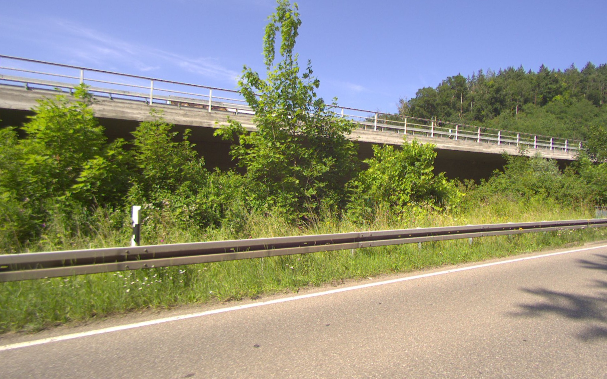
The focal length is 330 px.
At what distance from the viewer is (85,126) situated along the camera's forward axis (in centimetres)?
790

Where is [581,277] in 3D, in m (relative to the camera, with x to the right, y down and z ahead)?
(5.06, 1.54, 5.87)

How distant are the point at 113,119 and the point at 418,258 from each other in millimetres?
13044

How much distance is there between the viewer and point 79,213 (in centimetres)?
720

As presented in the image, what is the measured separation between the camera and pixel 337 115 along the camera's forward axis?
31.7 ft

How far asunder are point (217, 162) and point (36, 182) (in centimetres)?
1182

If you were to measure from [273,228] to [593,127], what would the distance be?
87.5 feet

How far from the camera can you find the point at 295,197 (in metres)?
9.66

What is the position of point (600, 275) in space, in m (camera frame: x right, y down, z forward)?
(5.62, 1.56, 6.10)

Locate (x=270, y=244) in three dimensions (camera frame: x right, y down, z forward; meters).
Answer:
(-0.55, 0.89, 5.46)

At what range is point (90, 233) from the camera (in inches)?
281

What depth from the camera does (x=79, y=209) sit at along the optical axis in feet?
23.9

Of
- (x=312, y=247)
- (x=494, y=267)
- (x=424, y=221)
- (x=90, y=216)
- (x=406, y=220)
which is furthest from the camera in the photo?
(x=406, y=220)

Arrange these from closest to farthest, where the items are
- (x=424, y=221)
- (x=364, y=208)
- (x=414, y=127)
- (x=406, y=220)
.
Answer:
1. (x=424, y=221)
2. (x=406, y=220)
3. (x=364, y=208)
4. (x=414, y=127)

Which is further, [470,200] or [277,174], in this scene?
[470,200]

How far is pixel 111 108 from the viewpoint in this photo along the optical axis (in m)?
12.7

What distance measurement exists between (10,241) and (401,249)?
24.6ft

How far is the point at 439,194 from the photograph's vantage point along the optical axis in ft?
46.4

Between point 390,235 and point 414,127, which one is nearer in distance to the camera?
point 390,235

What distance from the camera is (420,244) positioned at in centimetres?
755

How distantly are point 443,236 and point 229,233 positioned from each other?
518cm

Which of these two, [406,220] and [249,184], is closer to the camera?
[406,220]

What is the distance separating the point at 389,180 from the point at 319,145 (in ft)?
11.3
